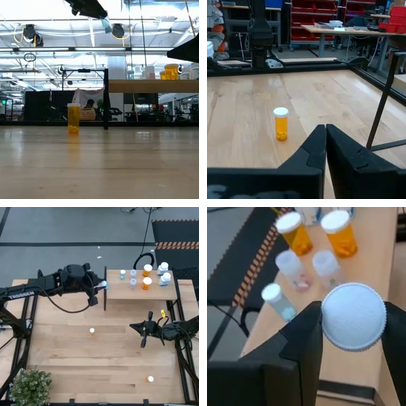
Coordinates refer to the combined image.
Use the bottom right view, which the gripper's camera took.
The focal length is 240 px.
The distance between the lens and the white-capped bottle at <354, 316> is 91 millimeters.
In reality, the white-capped bottle at <354, 316> is 24 millimeters wide.
